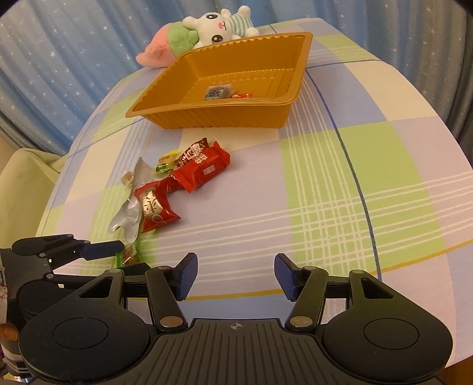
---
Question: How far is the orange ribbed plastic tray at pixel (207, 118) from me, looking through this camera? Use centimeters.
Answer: 29.0

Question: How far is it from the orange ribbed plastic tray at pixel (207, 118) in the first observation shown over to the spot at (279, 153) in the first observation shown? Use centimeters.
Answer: 11.5

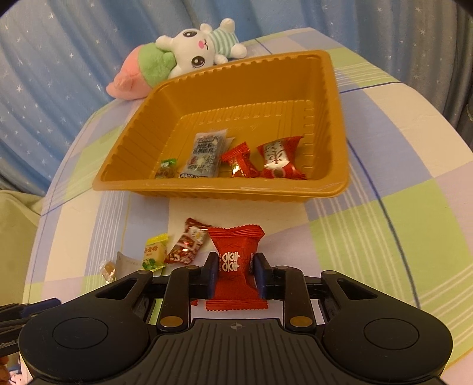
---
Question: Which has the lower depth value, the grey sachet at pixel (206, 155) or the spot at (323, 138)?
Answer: spot at (323, 138)

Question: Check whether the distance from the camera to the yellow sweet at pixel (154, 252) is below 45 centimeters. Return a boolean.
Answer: True

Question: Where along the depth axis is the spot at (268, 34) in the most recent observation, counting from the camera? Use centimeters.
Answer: 49.7

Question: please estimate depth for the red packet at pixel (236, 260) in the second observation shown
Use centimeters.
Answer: 13.4

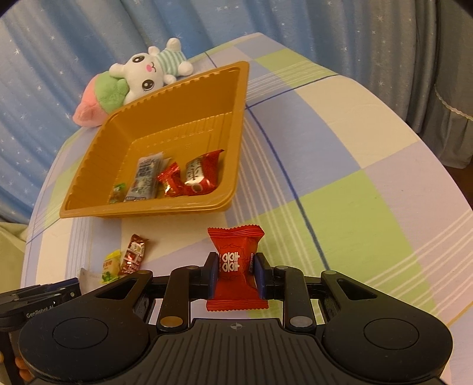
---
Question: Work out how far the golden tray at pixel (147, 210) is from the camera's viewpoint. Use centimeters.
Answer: 17.8

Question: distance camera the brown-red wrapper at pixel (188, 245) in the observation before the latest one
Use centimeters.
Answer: 20.2

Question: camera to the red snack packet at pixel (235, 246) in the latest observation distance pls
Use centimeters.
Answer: 14.1

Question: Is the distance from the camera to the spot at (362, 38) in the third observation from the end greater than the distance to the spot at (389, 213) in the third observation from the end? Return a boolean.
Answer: True

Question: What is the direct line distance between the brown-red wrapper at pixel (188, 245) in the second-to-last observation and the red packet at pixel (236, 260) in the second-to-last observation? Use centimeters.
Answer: 8.1

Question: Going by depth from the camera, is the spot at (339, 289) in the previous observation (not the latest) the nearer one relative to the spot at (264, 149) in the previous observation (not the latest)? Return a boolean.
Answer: True

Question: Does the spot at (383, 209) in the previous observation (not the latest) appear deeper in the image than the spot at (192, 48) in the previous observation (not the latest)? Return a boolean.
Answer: False

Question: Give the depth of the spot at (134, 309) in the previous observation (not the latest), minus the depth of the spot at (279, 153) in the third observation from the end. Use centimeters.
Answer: -18.6

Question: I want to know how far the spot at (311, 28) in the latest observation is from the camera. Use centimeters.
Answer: 60.1

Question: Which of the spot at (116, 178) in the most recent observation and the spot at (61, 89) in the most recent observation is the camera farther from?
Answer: spot at (61, 89) in the most recent observation

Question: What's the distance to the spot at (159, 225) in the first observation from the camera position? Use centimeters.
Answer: 23.7

